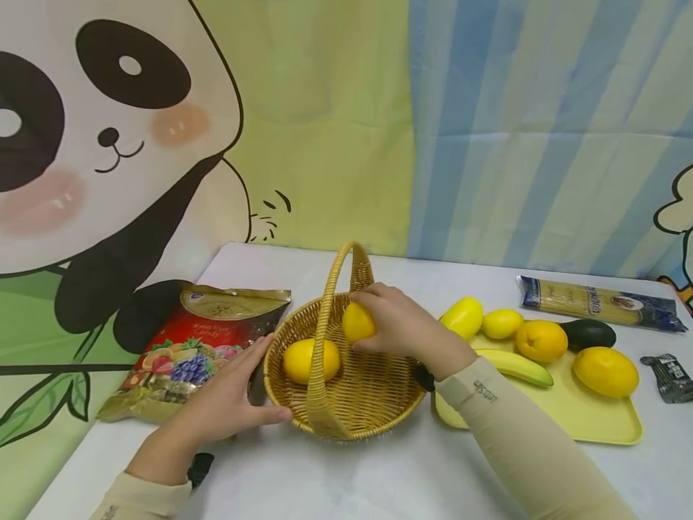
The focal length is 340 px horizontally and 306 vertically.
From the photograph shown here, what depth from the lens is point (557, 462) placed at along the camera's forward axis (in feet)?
1.01

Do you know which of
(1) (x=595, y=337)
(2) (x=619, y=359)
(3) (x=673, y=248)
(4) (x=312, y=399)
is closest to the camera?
(4) (x=312, y=399)

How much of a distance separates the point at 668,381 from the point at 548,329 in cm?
21.7

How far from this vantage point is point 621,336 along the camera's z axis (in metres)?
0.57

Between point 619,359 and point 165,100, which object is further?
point 165,100

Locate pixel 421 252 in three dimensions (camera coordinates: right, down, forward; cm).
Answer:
(16.5, -1.9, 72.5)

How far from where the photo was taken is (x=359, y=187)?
0.64m

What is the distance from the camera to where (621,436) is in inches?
17.58

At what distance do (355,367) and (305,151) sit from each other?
1.390 ft

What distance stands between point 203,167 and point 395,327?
1.611 ft

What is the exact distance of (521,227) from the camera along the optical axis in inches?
25.54

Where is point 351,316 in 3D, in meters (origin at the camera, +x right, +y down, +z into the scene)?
(0.008, 0.092, 0.502)

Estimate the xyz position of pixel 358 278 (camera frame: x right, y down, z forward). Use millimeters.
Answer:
(21, 33, 553)

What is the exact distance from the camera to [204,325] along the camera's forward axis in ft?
2.00

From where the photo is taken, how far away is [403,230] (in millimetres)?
696

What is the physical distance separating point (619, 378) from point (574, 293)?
203 mm

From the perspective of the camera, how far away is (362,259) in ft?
1.68

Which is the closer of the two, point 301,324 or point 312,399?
point 312,399

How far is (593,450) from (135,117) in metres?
0.85

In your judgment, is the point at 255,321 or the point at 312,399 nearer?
the point at 312,399

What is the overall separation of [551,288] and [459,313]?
0.22 meters

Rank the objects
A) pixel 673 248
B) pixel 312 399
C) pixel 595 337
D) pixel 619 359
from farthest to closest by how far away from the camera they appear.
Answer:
pixel 673 248, pixel 595 337, pixel 619 359, pixel 312 399

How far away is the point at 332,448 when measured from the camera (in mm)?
487
